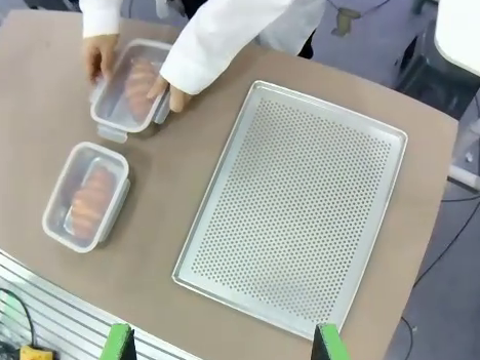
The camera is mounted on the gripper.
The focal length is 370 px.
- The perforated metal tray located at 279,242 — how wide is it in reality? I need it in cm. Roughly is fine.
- Looks like 31 centimeters.
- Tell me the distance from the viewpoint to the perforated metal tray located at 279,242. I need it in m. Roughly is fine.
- Looks like 0.64 meters.
